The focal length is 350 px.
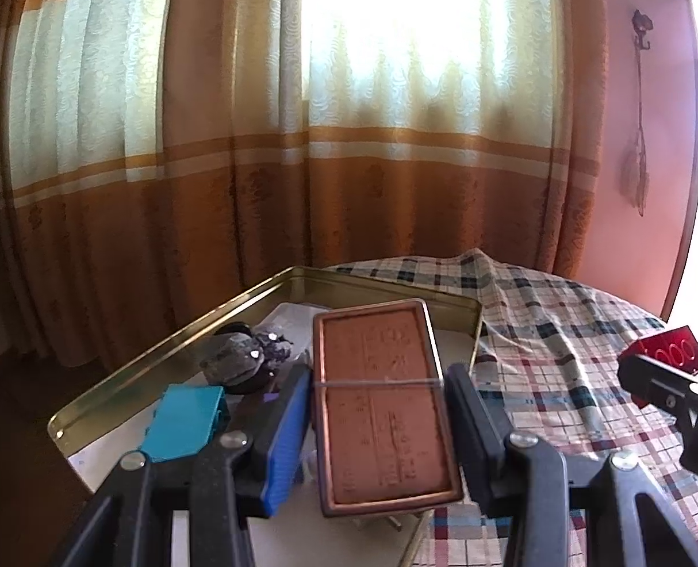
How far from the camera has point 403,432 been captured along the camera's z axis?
96 millimetres

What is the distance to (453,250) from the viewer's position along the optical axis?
712mm

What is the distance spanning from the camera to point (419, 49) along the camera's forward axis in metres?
0.585

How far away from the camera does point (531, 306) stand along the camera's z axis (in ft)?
1.212

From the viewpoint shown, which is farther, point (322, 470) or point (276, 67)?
point (276, 67)

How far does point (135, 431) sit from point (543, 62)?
83.1cm

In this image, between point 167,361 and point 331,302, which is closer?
point 167,361

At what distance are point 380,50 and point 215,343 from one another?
65.2 centimetres

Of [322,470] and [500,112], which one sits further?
[500,112]

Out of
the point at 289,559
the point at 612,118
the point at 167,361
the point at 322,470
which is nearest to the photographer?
the point at 322,470

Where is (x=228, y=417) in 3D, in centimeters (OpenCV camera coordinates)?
(-7.5, 8.2, 19.6)

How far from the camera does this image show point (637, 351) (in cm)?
12.1

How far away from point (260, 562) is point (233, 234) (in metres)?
0.718

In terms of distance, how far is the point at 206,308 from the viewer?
2.527 ft

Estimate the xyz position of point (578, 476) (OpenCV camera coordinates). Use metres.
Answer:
(0.054, 0.047, 0.061)

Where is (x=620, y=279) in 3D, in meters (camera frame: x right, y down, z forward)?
(0.766, -0.011, 0.784)

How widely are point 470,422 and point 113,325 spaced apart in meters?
1.138

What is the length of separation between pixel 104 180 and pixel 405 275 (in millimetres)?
850

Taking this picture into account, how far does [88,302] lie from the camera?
92.6cm

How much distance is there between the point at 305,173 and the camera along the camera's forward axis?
700mm

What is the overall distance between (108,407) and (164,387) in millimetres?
52

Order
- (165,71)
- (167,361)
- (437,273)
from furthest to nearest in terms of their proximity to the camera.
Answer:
(165,71), (437,273), (167,361)

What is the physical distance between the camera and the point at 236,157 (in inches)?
27.85
